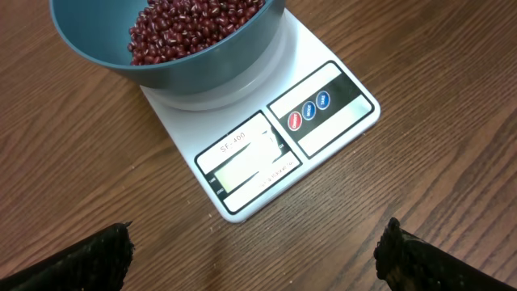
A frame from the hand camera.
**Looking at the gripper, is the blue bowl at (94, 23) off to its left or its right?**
Left

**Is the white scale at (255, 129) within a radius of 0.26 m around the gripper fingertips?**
Yes

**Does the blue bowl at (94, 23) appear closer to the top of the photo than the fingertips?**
Yes

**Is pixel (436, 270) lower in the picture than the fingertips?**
Yes

